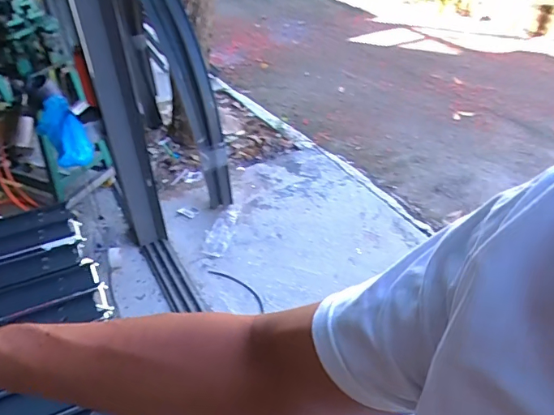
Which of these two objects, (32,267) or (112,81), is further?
(112,81)

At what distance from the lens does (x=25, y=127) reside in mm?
2022

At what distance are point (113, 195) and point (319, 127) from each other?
4.070ft

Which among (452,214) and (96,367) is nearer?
(96,367)

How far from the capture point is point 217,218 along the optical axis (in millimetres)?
2202

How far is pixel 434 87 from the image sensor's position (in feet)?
8.949

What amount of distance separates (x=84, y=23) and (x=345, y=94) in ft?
5.684

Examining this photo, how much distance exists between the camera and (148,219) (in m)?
2.021

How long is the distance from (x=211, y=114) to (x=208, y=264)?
67.7 cm

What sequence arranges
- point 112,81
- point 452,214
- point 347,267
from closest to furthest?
point 112,81, point 347,267, point 452,214

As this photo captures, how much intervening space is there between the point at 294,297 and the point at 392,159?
3.246ft

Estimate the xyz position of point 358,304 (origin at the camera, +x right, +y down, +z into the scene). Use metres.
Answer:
(0.051, 0.061, 0.282)

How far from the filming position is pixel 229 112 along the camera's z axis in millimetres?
2810

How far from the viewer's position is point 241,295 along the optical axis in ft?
6.254

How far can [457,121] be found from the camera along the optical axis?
8.333 feet

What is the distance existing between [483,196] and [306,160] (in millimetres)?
915

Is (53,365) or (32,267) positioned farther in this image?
(32,267)

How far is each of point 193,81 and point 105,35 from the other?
51.7 cm

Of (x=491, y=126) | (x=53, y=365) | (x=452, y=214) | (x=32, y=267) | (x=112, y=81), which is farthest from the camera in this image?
(x=491, y=126)

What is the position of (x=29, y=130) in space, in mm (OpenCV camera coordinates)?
(-1114, -345, 2029)

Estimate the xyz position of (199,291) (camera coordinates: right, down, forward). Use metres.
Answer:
(-0.325, 0.354, 1.902)

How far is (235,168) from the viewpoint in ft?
7.945

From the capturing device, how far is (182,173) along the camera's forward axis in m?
2.441
